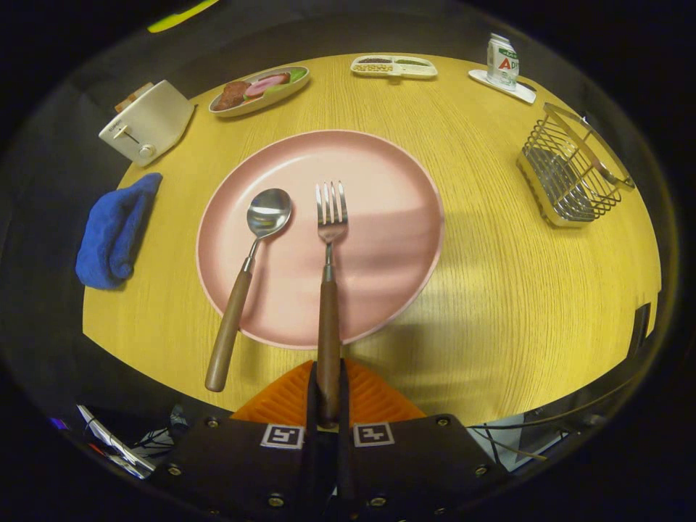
I'd like to know the distance between the spoon at (245,279) and the point at (245,308). (Unit: centimetres) Just the number. 4
What depth would a depth sensor at the camera report for the pink plate at (383,217) in centimetres? Just the number. 18
How far away from the viewer does the point at (382,190) sit in centimetres? Just the number. 19
What's the range from the camera to the fork at (329,275) in centimetres? Just the number. 16
